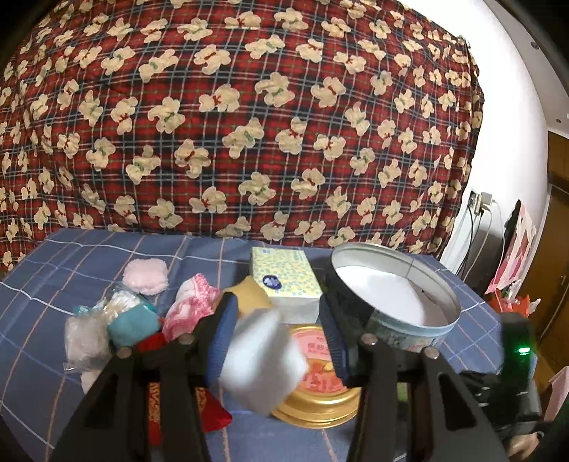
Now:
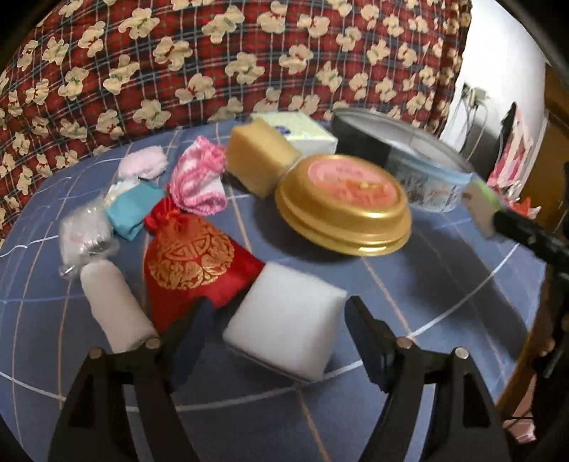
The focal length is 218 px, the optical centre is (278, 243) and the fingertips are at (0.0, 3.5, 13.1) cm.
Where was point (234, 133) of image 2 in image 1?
[226, 295]
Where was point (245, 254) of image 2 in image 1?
[216, 407]
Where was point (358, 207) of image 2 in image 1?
[314, 394]
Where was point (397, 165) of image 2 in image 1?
[377, 325]
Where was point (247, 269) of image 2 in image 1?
[214, 420]
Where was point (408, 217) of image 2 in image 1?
[358, 399]
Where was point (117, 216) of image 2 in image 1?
[116, 333]
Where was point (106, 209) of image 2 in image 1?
[107, 324]
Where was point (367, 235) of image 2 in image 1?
[318, 414]
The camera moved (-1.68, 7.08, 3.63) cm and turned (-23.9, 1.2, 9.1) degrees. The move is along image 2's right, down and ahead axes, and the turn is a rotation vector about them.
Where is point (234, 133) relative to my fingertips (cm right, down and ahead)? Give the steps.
Same point in image 1: (226, 295)
Lens distortion: too large to triangulate
Estimated depth ≈ 17.8 cm
Right of the camera ≈ -4.0 cm
Down from the camera ≈ -10.0 cm
Offset = (right, down, depth) − fingertips = (-4.0, -10.0, 17.8) − (0.0, 3.5, 13.1) = (-4.0, -13.5, 4.7) cm
Would closing now pinch that exact spot? no
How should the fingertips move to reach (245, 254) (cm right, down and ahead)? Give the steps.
Same point in image 1: (216, 407)
Lens distortion: too large to triangulate
Estimated depth ≈ 14.9 cm
Right of the camera = (x − centre x) × depth / focal length = (245 − 278) × 14.9 / 218 = -2.3 cm
Down from the camera = (y − centre y) × depth / focal length = (254 − 243) × 14.9 / 218 = 0.8 cm
Offset = (right, down, depth) − fingertips = (-2.3, 0.8, 14.9) − (0.0, 3.5, 13.1) = (-2.3, -2.7, 1.8) cm
Would closing now pinch that exact spot? no
